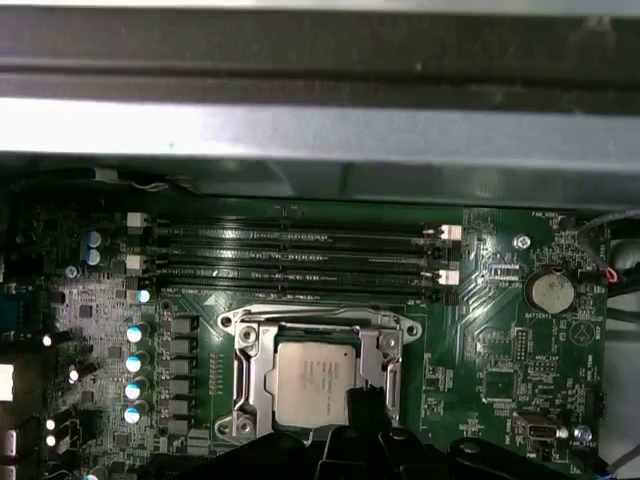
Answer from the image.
Input: The cpu cover near (x=390, y=345) to the round coin battery near (x=550, y=292), how far? Write numbers in words.
Output: eight centimetres
Input: How far is pixel (x=202, y=417) to pixel (x=287, y=49)? Write numbers in words.
Output: twenty centimetres
Input: What depth would a depth sensor at the camera report for the round coin battery near (x=550, y=292)? Write numbers in words.
Output: nineteen centimetres
Input: Note to self: check how much farther pixel (x=415, y=333) is from the camera than pixel (x=287, y=49). Write numbers in words.
Output: fifteen centimetres
Input: which one is more distant pixel (x=109, y=441) or pixel (x=270, y=97)
Output: pixel (x=109, y=441)
Input: Range to the cpu cover near (x=390, y=345)? Write numbers in words.
Output: nineteen centimetres
